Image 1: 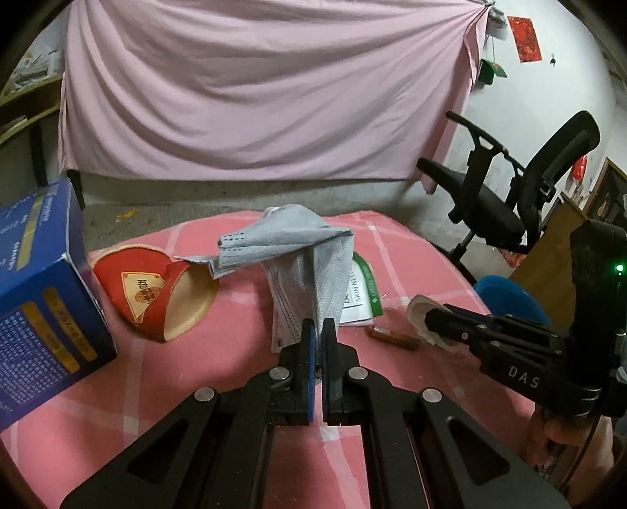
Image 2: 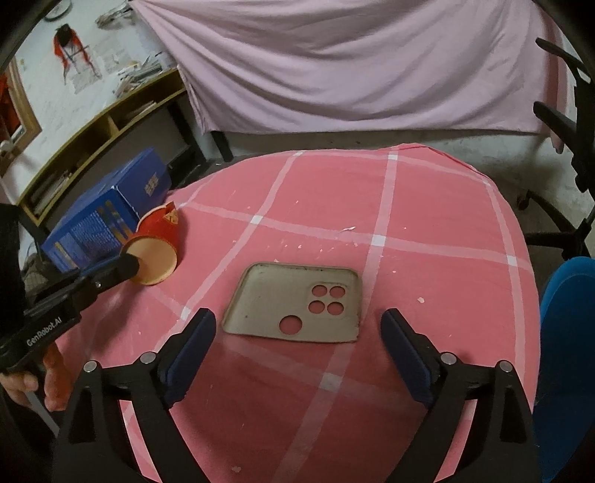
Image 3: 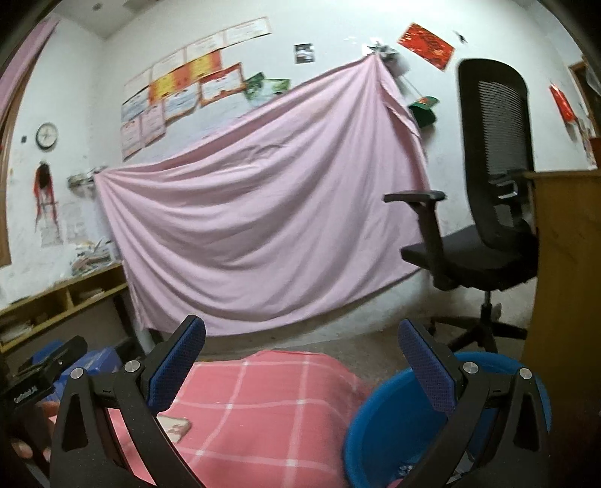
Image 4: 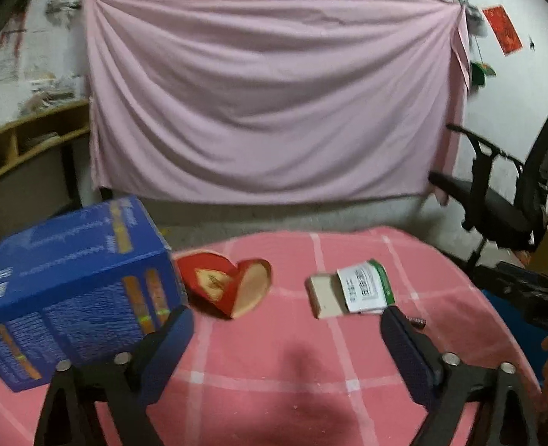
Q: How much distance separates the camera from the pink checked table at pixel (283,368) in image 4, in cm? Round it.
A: Close to 14 cm.
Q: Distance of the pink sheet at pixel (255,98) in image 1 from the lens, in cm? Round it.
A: I'd say 68 cm.
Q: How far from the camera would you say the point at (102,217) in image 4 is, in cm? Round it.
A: Maybe 16 cm.
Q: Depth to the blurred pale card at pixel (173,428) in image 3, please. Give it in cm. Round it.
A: Looks like 21 cm.
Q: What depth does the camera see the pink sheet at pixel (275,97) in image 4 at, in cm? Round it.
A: Depth: 83 cm.
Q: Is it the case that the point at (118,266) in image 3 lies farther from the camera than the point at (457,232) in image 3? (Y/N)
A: Y.
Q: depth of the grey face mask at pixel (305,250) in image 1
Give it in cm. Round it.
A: Roughly 13 cm.
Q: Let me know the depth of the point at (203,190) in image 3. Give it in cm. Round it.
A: I'd say 102 cm.
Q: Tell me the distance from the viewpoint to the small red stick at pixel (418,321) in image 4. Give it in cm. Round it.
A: Estimated at 18 cm.
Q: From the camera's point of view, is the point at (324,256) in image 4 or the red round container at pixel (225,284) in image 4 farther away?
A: I'd go with the point at (324,256) in image 4.
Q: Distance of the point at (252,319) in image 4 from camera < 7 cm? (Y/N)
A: N.
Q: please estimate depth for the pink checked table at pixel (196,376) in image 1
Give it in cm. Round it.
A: Estimated at 11 cm.
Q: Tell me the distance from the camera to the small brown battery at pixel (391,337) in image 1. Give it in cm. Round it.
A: Roughly 17 cm from the viewpoint.
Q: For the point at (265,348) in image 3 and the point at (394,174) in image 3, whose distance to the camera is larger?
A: The farther one is the point at (265,348) in image 3.
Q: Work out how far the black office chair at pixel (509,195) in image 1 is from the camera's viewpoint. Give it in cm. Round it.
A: That's 76 cm.
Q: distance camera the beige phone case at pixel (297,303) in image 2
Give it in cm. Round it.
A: Maybe 13 cm.
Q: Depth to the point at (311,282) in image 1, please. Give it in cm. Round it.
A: Depth: 13 cm.
